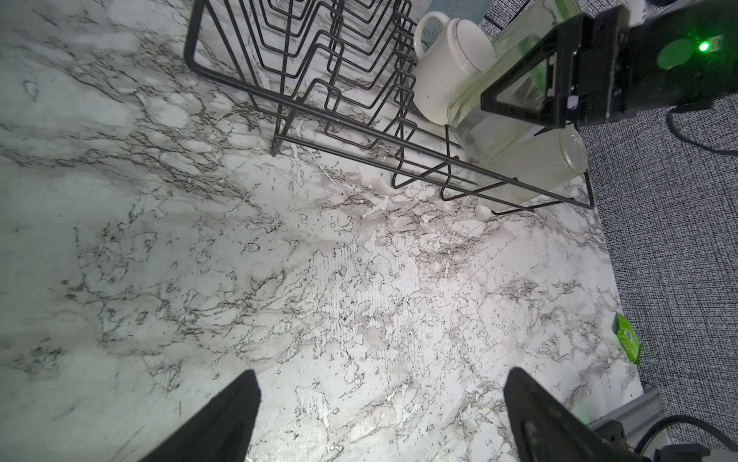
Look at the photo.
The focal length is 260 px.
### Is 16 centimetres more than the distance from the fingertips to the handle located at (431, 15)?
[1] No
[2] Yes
[1]

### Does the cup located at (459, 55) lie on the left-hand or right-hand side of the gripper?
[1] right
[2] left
[1]

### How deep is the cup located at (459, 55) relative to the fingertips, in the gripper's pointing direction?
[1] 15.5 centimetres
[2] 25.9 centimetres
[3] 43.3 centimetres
[2]

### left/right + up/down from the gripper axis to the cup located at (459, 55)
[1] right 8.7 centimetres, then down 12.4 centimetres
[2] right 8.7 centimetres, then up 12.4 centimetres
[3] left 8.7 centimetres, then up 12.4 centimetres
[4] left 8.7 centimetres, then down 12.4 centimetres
[2]

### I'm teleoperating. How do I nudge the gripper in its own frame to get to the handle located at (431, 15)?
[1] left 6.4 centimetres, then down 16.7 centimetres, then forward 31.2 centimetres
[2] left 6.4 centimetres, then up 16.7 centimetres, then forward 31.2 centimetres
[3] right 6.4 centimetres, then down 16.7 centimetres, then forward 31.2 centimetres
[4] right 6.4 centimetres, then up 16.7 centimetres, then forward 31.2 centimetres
[4]

